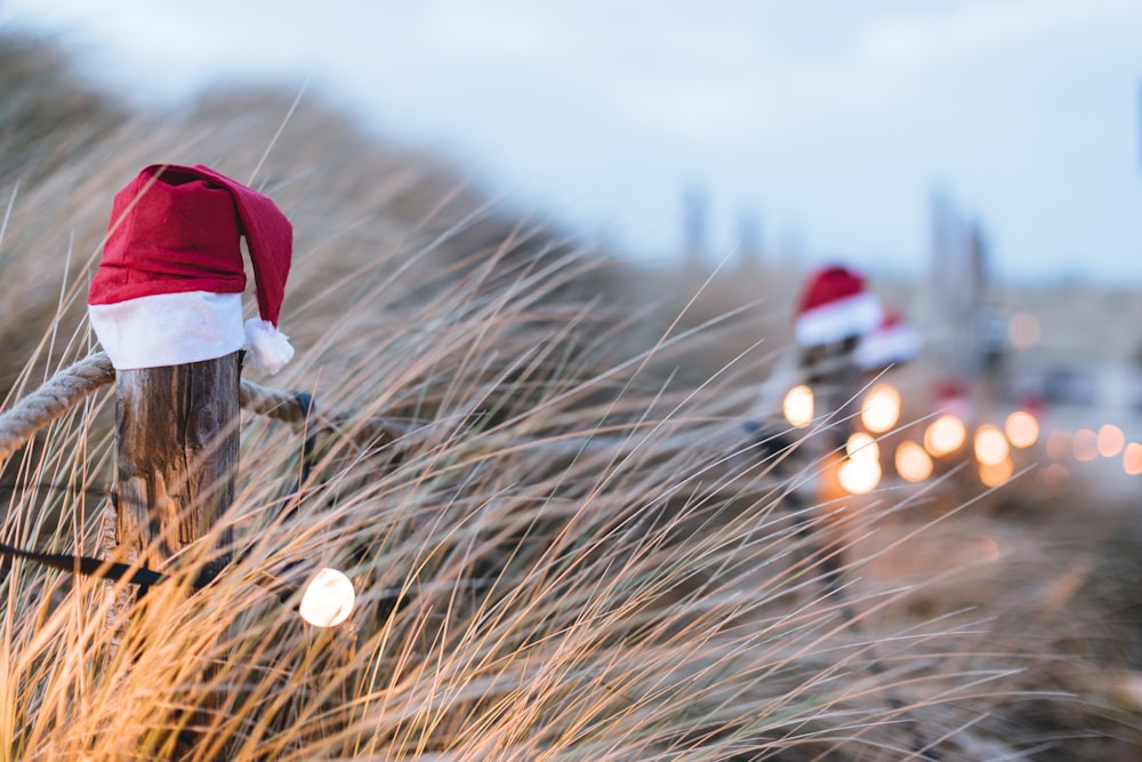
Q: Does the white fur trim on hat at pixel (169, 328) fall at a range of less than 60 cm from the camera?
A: no
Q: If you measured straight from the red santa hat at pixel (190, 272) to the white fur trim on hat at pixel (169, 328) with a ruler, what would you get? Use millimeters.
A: The distance is about 73 mm.
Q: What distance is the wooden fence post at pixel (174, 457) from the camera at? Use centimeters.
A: That's 146.8 cm.
